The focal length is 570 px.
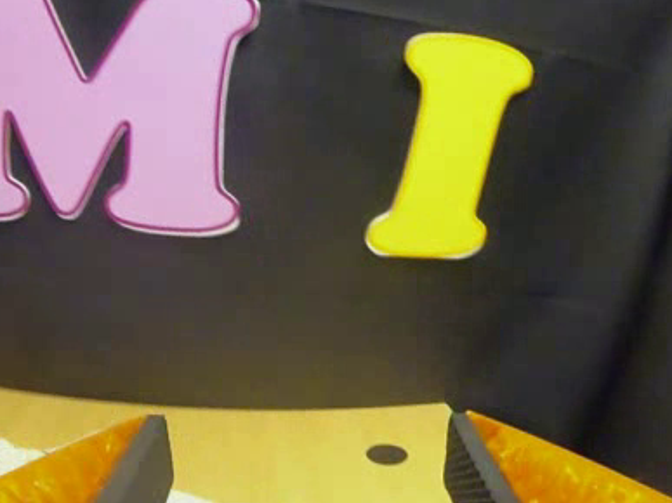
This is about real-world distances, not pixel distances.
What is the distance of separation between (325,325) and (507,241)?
0.904 ft

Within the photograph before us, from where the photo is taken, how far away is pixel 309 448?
2.314 feet

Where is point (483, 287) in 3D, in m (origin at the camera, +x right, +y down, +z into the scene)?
(0.205, 0.059, 0.757)

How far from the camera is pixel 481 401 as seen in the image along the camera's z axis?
853 mm

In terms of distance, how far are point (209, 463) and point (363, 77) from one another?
56.0 cm

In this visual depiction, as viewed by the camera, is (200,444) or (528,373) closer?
(200,444)

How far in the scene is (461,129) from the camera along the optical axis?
65.1 cm

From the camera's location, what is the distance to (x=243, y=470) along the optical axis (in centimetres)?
63.1

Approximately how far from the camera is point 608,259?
776 millimetres

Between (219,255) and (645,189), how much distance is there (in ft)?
2.023

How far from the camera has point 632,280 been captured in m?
0.787

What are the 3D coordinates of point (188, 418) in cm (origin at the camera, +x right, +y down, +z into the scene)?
(-20.3, 27.3, 73.7)

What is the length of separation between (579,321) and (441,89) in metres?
0.465

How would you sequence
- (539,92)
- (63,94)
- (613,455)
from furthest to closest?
(613,455)
(539,92)
(63,94)

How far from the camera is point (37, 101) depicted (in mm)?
523

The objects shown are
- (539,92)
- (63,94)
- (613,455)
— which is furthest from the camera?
(613,455)

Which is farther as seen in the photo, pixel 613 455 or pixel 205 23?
pixel 613 455

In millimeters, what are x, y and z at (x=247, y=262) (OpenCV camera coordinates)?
(-106, 17, 665)

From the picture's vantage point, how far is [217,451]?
2.192 feet

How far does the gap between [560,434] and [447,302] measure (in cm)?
39.2

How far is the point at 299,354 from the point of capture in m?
0.741

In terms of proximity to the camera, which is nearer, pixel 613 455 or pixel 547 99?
pixel 547 99

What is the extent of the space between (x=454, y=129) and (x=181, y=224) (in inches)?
13.68
